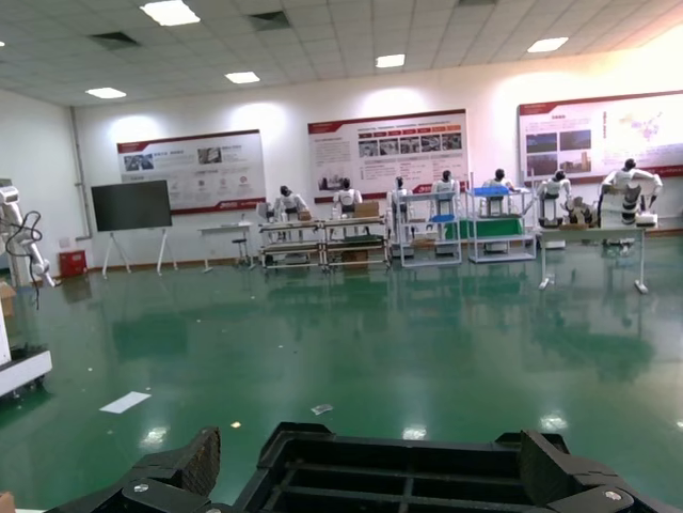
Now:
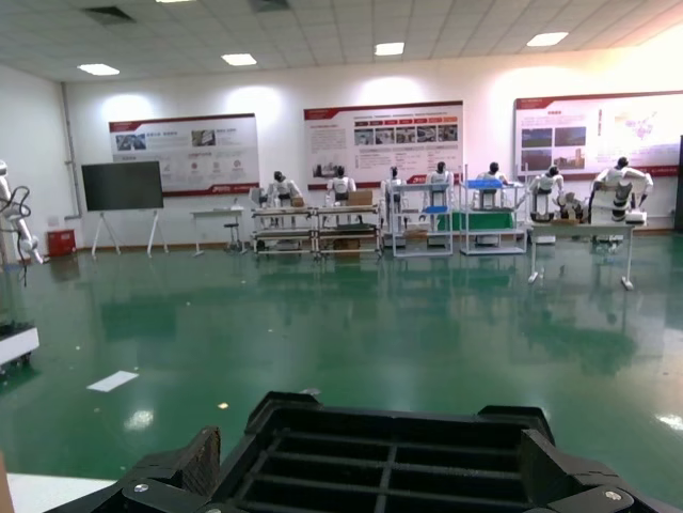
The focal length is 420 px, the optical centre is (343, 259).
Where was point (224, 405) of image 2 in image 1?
[237, 424]
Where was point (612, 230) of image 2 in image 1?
[622, 233]
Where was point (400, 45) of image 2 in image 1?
[401, 57]
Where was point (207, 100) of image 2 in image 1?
[212, 119]
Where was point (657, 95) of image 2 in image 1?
[662, 96]
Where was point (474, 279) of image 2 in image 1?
[484, 287]
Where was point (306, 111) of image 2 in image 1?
[310, 125]
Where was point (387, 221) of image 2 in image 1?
[395, 232]
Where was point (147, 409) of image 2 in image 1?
[160, 430]
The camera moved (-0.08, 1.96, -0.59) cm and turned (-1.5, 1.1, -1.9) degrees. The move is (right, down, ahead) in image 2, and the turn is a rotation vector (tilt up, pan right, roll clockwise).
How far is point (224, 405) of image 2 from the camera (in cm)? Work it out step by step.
Match in image 1: (237, 424)
Lens distortion: small
With the camera's turn undone = (237, 424) rotated by (1.5, -1.1, 1.9) degrees = (224, 409)
Parallax in y = 409 - 405 = 4 px, too small to triangulate
Estimated depth ≈ 223.5 cm
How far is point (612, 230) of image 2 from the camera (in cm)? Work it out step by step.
Match in image 1: (622, 233)
Lens distortion: small
With the camera's turn undone = (622, 233) rotated by (1.5, -1.1, 1.9) degrees = (612, 231)
Parallax in y = 231 - 230 = 1 px, too small to triangulate
Estimated depth ≈ 389.2 cm
